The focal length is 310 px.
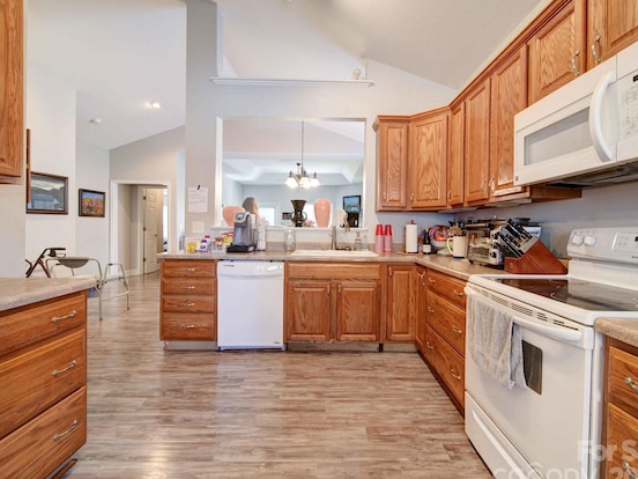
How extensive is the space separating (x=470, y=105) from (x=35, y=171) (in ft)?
17.3

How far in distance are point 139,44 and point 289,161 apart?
412 centimetres

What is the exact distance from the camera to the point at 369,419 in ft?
5.92

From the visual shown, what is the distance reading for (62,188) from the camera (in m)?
4.54

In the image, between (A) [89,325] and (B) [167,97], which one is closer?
(A) [89,325]

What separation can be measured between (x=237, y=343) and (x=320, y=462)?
1436 mm

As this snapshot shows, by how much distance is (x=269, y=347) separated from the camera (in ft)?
9.05

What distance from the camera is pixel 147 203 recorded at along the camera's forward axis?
7.35 metres

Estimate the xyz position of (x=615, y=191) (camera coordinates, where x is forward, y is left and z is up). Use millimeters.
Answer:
(1481, -1482, 242)

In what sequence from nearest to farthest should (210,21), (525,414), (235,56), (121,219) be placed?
(525,414)
(210,21)
(235,56)
(121,219)

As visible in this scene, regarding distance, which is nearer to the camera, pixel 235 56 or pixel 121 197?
pixel 235 56

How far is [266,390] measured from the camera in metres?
2.12

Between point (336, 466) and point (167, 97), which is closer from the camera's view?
point (336, 466)

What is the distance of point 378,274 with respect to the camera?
2.67 m

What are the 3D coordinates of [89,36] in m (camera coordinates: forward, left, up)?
(3.77, 2.82, 2.50)

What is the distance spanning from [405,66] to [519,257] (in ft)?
7.62

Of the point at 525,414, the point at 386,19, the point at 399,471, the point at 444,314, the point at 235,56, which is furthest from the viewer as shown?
the point at 235,56

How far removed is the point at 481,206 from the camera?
2483mm

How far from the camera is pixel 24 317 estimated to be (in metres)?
1.13

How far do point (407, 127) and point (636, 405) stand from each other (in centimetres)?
264

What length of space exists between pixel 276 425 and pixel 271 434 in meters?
0.08

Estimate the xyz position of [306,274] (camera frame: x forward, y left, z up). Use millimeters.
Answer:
(2677, 100, -300)

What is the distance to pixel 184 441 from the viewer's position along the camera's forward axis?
1646 millimetres
